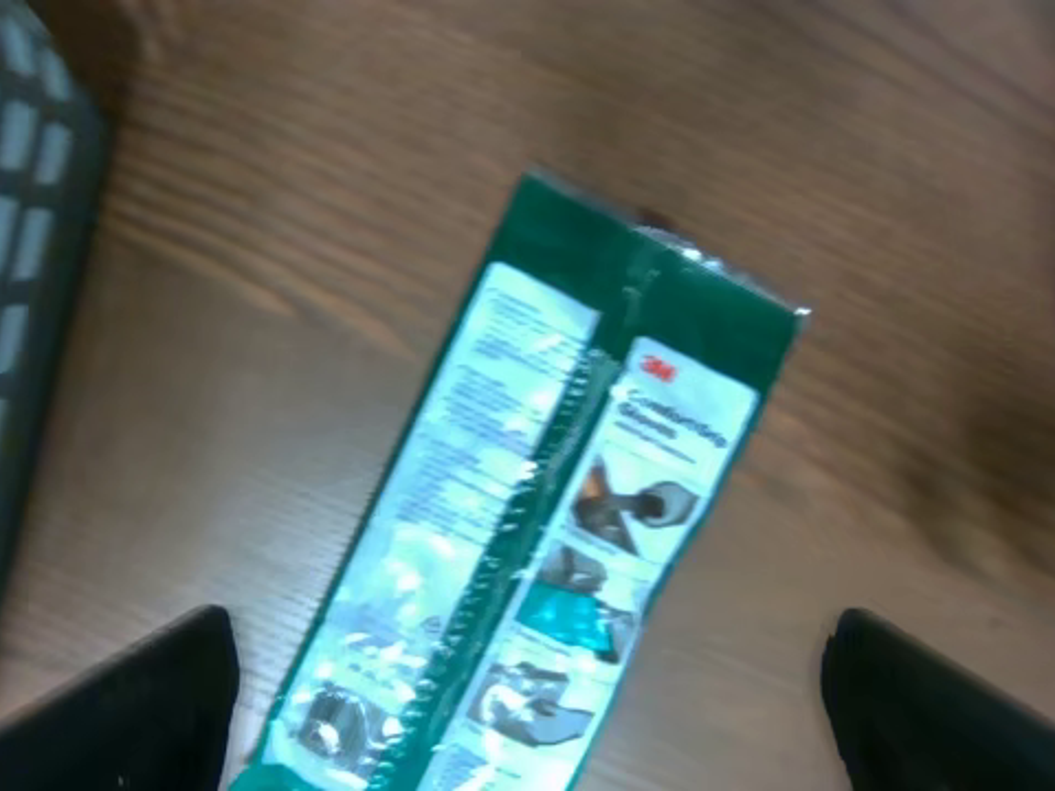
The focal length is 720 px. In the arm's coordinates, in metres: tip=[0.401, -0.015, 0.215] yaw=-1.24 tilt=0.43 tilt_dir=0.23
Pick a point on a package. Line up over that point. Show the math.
Package: pixel (612, 359)
Spot straight below the gripper: (501, 460)
Offset right in the image: about 0.047 m
Offset up in the image: about 0.043 m
Image right, in the arm's axes = (cos(yaw), sin(yaw)) = (cos(-1.24), sin(-1.24)) = (0.325, -0.946)
Image up, in the arm's axes = (-sin(yaw), cos(yaw)) = (0.946, 0.325)
Move = offset right * image right + offset up * image up = 0.047 * (0.325, -0.946) + 0.043 * (0.946, 0.325) = (0.056, -0.030) m
New position = tip + move = (0.401, -0.015) + (0.056, -0.030) = (0.457, -0.045) m
Length of the move = sqrt(0.056^2 + (-0.030)^2) = 0.064 m
Lined up before the move (within 0.02 m)? 0.064 >= 0.02, so no
